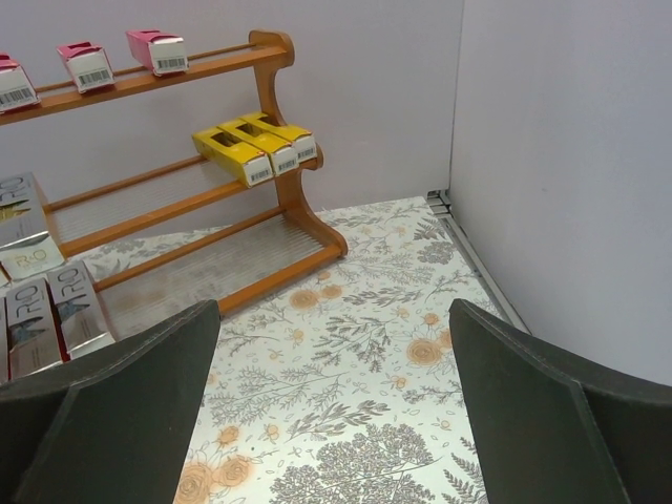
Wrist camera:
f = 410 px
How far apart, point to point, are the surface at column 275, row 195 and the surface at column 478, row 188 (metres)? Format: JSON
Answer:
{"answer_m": 0.35}
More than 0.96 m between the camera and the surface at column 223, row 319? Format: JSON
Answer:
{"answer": false}
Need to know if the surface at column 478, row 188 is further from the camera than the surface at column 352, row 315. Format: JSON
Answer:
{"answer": true}
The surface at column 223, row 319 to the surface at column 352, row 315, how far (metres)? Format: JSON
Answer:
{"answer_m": 0.17}
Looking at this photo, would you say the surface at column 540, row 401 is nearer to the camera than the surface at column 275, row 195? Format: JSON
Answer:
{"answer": true}
